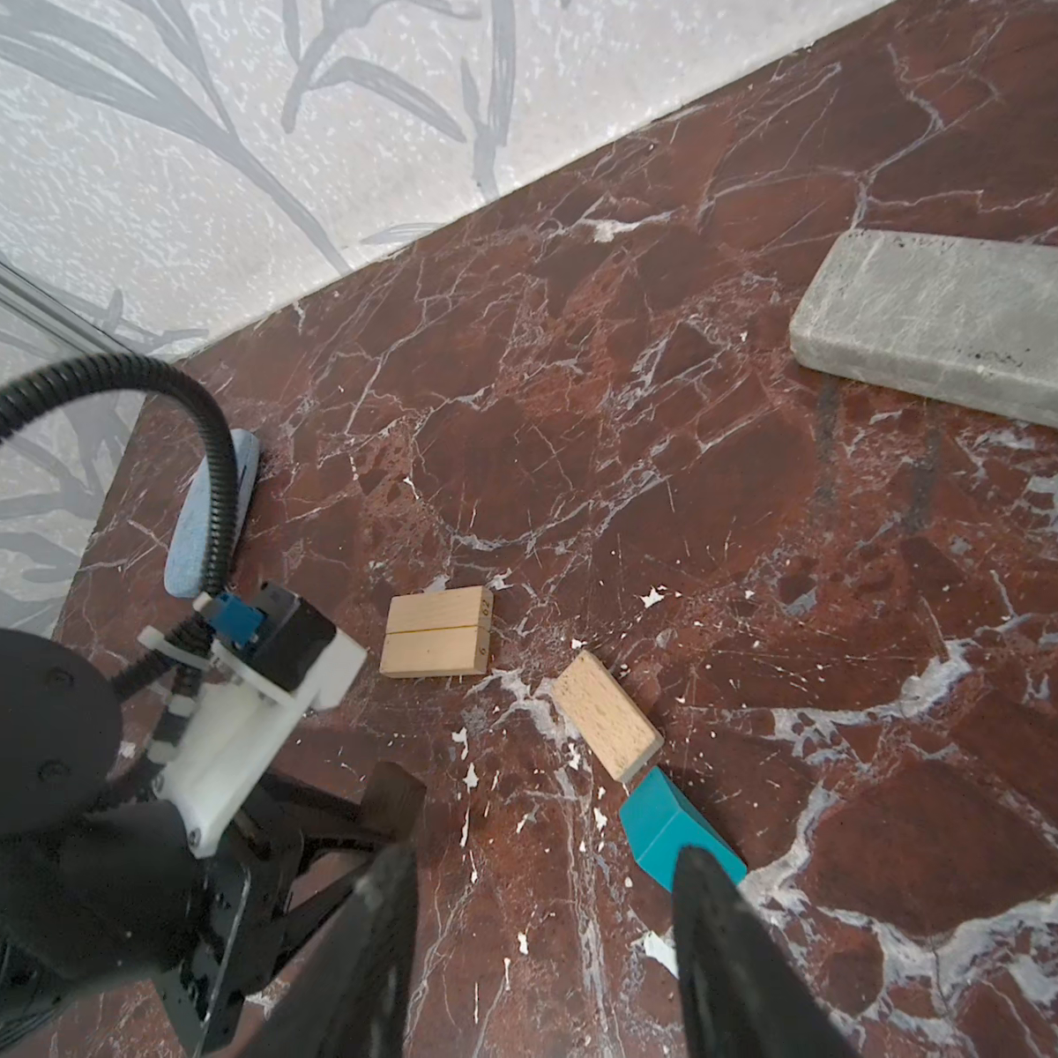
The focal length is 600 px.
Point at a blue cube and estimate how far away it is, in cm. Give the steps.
Location: (666, 824)
Edge pixels: (645, 870), (703, 818)
Apparent span = √((703 - 645)² + (870 - 818)²) = 78 px
Actual span ≈ 3.3 cm
Depth = focal length × actual span / apparent span = 600 × 3.3 / 78 = 25.4 cm
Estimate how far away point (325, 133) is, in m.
0.568
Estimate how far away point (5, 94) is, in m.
0.555
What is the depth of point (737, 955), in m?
0.070
